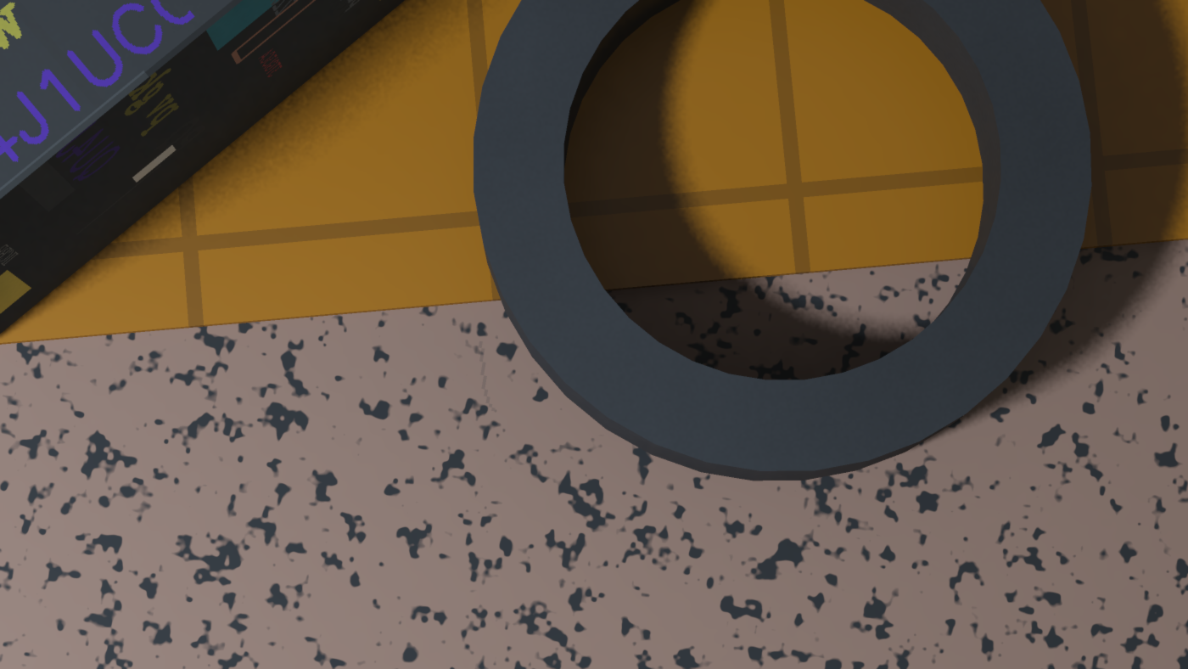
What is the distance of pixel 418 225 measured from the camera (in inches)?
22.20

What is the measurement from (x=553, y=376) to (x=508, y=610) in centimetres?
4.4

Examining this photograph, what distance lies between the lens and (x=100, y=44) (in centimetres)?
48.6

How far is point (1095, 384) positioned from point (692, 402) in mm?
78

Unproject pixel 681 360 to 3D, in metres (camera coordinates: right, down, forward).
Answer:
(0.015, 0.004, 0.537)

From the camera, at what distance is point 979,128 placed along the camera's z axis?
0.561m

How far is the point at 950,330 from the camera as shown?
21.17 inches

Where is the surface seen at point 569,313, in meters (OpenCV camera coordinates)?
(-0.004, -0.004, 0.538)

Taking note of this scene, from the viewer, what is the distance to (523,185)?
0.540 metres

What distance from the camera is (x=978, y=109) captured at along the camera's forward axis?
556 mm

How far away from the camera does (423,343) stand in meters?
0.564

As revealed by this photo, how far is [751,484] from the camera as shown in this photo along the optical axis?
1.840ft

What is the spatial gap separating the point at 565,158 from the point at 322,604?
0.298ft

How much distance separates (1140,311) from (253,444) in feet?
0.531

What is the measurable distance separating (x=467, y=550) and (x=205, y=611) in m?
0.048

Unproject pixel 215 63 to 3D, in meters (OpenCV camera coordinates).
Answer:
(-0.062, -0.044, 0.509)

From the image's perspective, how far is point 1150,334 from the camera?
22.22 inches

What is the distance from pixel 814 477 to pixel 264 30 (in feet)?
0.417
